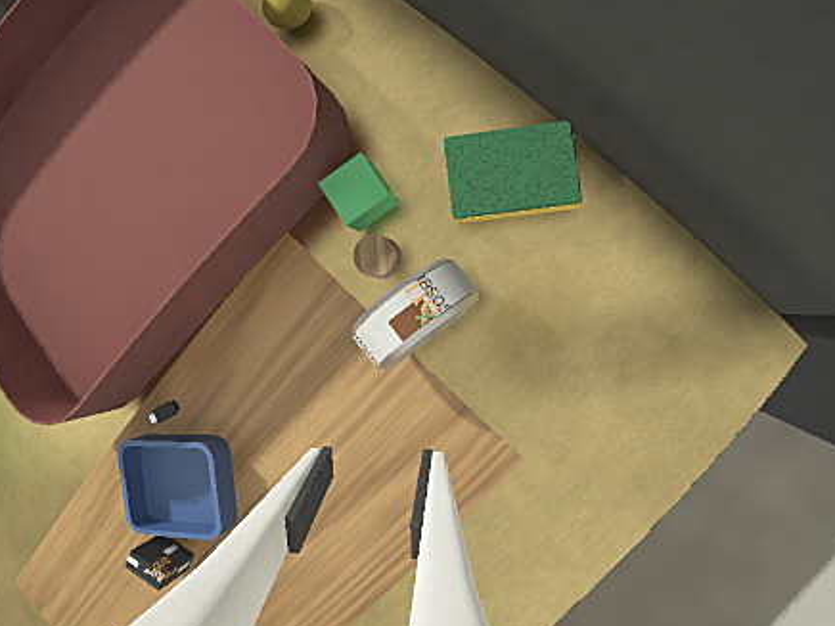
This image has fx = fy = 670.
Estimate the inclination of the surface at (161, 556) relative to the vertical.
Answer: ~0°.
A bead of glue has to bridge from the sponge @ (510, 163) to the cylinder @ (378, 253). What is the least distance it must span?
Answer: ~0.047 meters.
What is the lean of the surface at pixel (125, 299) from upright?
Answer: ~90°.
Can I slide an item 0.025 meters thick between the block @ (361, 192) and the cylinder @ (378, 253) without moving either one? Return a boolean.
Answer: False
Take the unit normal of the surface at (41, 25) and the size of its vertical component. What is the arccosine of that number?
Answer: ~90°.
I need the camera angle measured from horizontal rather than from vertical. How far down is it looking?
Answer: ~80°.
